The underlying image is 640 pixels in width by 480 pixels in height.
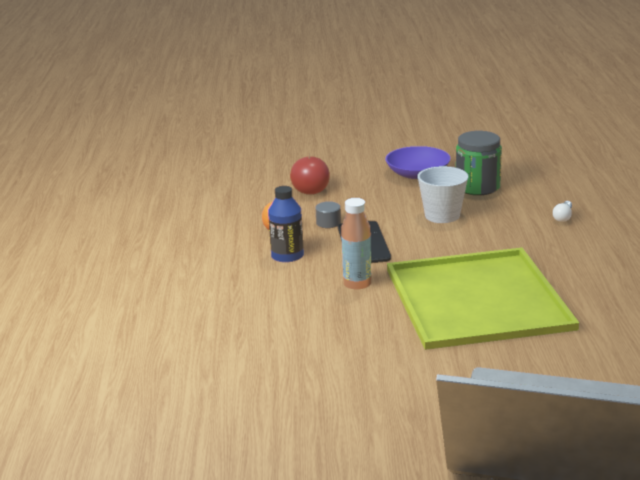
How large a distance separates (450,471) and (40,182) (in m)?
1.22

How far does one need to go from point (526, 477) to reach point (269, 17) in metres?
2.29

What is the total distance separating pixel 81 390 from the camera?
1.48 meters

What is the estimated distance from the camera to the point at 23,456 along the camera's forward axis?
4.417 feet

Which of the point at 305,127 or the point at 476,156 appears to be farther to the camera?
the point at 305,127

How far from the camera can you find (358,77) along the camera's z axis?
269.9cm

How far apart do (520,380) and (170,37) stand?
6.564 ft

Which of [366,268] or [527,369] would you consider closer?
[527,369]

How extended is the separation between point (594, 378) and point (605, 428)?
0.34 meters

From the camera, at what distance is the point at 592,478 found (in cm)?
121.1

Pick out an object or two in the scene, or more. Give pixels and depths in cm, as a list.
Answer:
- bottle (356, 246): 166.6 cm
- jar (480, 161): 197.2 cm

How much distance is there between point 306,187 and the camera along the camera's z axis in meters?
2.01

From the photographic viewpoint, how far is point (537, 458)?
1204 millimetres

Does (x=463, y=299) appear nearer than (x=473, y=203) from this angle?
Yes

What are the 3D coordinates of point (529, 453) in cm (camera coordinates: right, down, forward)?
(24.0, 24.4, 120.0)

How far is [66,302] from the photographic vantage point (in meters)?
1.70

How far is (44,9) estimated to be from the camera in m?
3.50

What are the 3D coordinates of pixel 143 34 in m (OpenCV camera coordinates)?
(-0.532, -0.620, 3.164)
